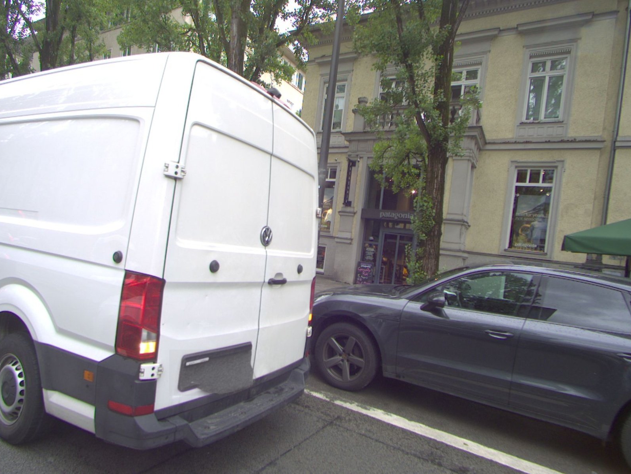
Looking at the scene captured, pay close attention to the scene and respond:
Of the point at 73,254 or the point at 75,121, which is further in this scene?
the point at 75,121

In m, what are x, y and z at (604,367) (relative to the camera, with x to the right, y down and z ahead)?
(2.39, 1.04, 3.35)

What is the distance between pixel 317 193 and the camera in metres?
3.43

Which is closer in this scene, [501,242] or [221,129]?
[221,129]

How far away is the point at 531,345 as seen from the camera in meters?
3.56

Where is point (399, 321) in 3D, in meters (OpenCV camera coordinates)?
(0.87, 0.84, 4.07)

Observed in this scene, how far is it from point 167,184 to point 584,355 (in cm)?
356

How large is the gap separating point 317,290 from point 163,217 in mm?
1899

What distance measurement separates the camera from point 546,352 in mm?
3532

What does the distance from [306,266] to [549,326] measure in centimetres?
222

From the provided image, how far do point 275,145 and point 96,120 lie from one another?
116cm

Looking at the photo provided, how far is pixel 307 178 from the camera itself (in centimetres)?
327

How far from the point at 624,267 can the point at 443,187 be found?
25.7ft

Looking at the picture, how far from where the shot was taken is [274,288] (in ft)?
9.35

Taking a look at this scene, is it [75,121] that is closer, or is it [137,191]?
[137,191]

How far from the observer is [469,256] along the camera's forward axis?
573 inches

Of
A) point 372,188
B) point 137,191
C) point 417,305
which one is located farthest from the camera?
point 372,188

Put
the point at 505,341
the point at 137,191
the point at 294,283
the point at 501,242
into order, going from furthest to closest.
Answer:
the point at 501,242 > the point at 505,341 > the point at 294,283 > the point at 137,191

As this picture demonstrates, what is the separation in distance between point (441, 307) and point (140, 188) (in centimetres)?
297

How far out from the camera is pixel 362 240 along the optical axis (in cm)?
1522

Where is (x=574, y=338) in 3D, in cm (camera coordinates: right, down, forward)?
(221, 83, 344)

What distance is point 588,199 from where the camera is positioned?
43.0 feet

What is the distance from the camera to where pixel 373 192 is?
16.7m
